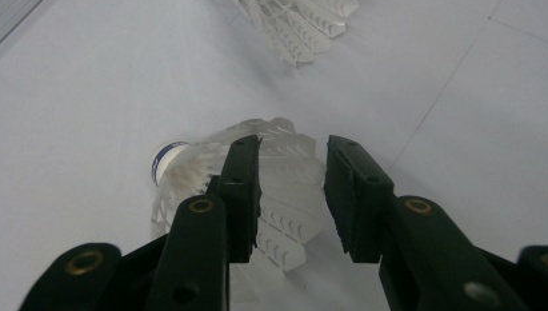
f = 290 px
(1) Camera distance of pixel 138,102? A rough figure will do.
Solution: 0.17 m
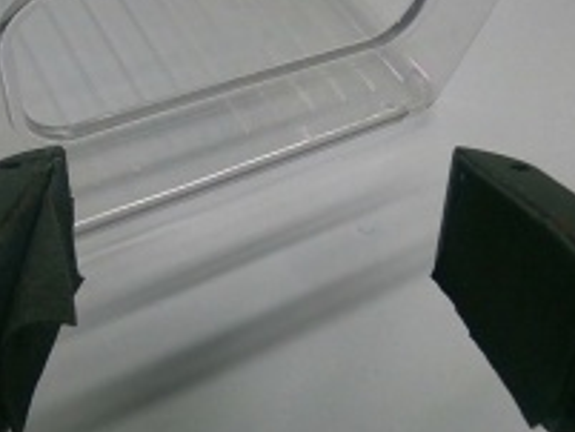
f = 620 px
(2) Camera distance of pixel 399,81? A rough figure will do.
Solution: 0.19 m
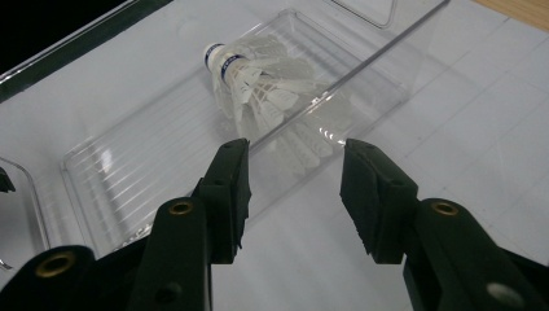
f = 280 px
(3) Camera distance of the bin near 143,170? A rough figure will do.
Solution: 0.22 m
